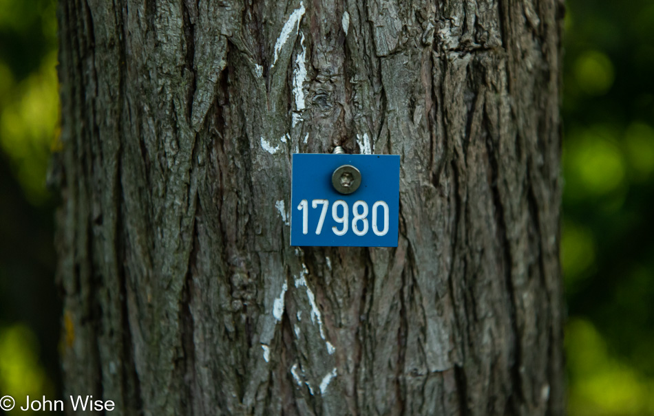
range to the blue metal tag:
34.1 cm.
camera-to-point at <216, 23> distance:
34.4 cm.
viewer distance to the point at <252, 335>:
36.3 cm.
